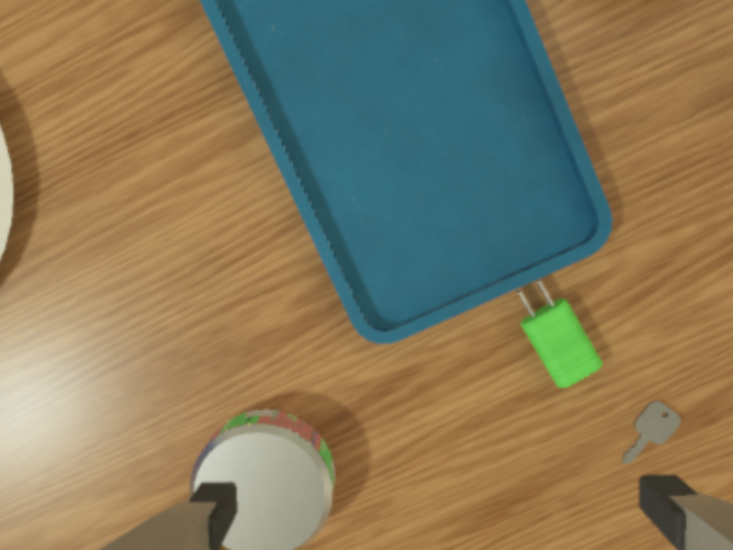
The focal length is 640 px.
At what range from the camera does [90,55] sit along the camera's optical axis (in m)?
0.376

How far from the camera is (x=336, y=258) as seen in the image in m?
0.384

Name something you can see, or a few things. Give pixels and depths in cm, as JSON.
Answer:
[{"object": "plug", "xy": [560, 340], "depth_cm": 37.8}, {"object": "can", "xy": [269, 481], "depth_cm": 36.7}, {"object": "tray", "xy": [398, 82], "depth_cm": 37.5}]

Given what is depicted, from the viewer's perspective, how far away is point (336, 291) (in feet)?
1.283

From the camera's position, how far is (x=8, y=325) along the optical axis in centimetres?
39.3

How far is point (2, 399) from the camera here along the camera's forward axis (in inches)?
15.69

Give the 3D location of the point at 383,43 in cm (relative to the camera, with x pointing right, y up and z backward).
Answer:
(0.9, 13.2, -37.3)

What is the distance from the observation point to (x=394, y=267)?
0.386 m

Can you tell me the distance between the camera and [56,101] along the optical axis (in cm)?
37.9

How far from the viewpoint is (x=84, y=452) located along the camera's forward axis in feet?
1.319
